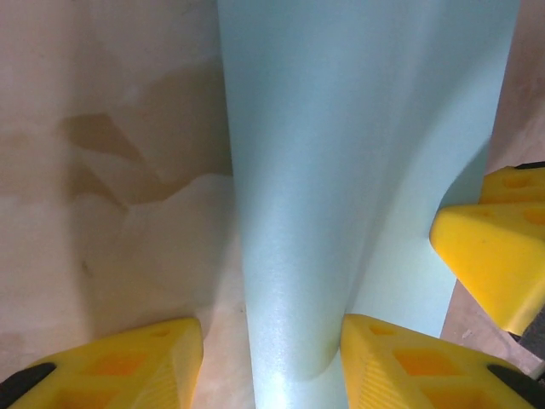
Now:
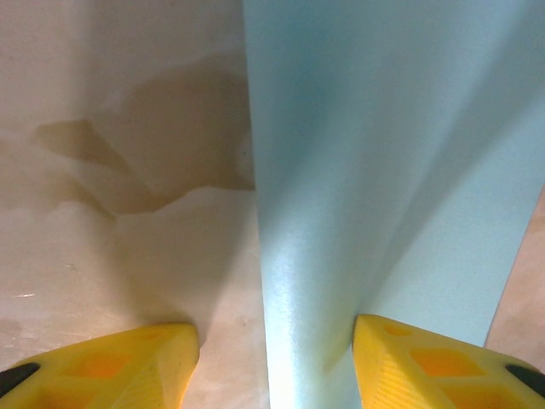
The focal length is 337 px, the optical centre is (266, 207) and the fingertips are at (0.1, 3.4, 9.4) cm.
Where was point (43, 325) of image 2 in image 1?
[49, 335]
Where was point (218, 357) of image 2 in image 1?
[219, 349]
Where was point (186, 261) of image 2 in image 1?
[189, 250]
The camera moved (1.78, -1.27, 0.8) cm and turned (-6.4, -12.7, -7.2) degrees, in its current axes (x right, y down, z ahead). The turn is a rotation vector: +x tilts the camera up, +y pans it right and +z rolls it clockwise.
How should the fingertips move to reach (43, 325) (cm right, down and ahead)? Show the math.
In image 1: (49, 335)
Lens distortion: small
With the camera's turn undone = (49, 335) rotated by (6.4, 12.7, 7.2) degrees = (137, 263)
Disparity in x = 137 - 43 = 94 px
Pixels from centre = 137 - 266 = -129 px
Depth = (focal length * move right - pixels from centre * move ahead) / disparity = (337 * 1.78 - (-129) * 0.8) / 94 = (599.86 - (-103.2)) / 94 = 703.06 / 94 = 7.5 cm
Right of the camera = (x - centre x) * depth / focal length = (43 - 266) * 7.5 / 337 = -5.0 cm
Down from the camera = (y - centre y) * depth / focal length = (325 - 207) * 7.5 / 337 = 2.6 cm
From the fingertips = (right, down, depth) - fingertips = (-5.0, 2.6, 7.5) - (0.1, 3.4, 9.4) = (-5.1, -0.8, -1.9) cm
Would the fingertips close on that exact spot? no
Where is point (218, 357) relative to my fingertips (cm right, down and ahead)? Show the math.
In image 1: (219, 349)
Lens distortion: small
With the camera's turn undone = (219, 349) rotated by (6.4, 12.7, 7.2) degrees = (280, 303)
Disparity in x = 280 - 218 = 62 px
Pixels from centre = 280 - 266 = 14 px
Depth = (focal length * move right - pixels from centre * move ahead) / disparity = (337 * 1.78 - 14 * 0.8) / 62 = (599.86 - 11.2) / 62 = 588.66 / 62 = 9.5 cm
Right of the camera = (x - centre x) * depth / focal length = (218 - 266) * 9.5 / 337 = -1.4 cm
Down from the camera = (y - centre y) * depth / focal length = (357 - 207) * 9.5 / 337 = 4.2 cm
From the fingertips = (right, down, depth) - fingertips = (-1.4, 4.2, 9.5) - (0.1, 3.4, 9.4) = (-1.5, 0.8, 0.1) cm
Would the fingertips close on that exact spot? yes
